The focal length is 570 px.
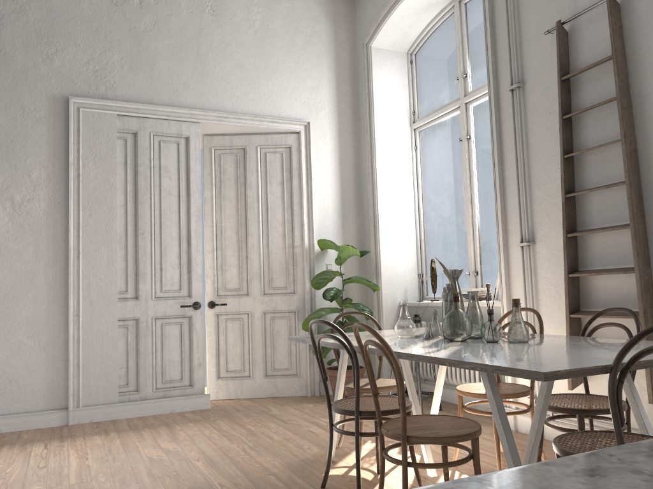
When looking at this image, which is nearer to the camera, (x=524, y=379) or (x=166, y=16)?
(x=524, y=379)

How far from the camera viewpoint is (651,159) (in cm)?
321

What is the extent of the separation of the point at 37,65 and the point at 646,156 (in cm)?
493

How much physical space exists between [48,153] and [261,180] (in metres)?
2.06

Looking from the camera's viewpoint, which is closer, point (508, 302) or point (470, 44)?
point (508, 302)

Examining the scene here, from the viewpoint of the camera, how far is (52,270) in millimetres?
4982

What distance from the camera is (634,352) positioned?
217 centimetres

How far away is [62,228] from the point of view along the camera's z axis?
504cm

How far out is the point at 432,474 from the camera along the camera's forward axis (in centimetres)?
318

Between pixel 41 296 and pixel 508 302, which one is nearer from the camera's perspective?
pixel 508 302

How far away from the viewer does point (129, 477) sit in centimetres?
337

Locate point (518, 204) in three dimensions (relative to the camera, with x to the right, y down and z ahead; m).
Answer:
(1.39, -0.33, 4.10)

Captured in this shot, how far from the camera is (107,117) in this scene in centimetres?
529

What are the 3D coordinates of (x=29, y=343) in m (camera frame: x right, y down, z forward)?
(-2.55, 0.81, 4.86)

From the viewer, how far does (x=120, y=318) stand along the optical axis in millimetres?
5201

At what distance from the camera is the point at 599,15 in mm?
3528

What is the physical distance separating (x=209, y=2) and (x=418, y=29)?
2209 mm

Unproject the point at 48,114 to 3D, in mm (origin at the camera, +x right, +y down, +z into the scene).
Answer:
(-2497, -1216, 5084)

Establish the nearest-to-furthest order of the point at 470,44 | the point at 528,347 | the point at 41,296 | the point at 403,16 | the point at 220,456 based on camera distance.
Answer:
the point at 528,347 → the point at 220,456 → the point at 41,296 → the point at 470,44 → the point at 403,16

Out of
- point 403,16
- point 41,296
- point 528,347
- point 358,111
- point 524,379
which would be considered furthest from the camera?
point 358,111

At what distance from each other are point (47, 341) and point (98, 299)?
54cm

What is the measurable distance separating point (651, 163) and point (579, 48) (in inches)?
37.6

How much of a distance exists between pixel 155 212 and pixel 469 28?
3.50 metres
